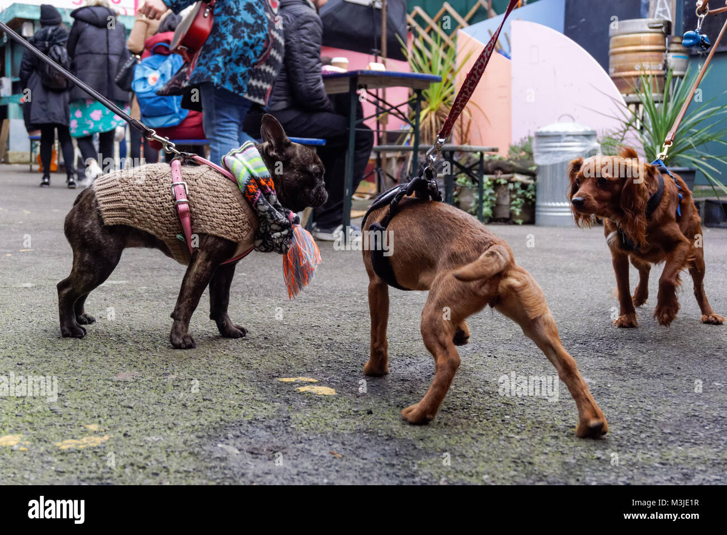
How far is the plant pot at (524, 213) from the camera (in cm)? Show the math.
Opposite edges: (510, 212), (535, 212)
Physical size ≈ 31.5 cm
Size in pixels = 535 - 510 = 25 px
Focal length ≈ 690 px
Distance from the camera = focal length * physical size / size in pixels = 690 * 31.5 / 25 = 869.4 cm
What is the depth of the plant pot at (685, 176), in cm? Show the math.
Opposite edges: (669, 166), (693, 190)
Physical size ≈ 34.6 cm
Size in pixels = sqrt((693 - 669)^2 + (190 - 166)^2) = 34 px
Distance from the camera = focal length * physical size / size in pixels = 690 * 34.6 / 34 = 702.2 cm
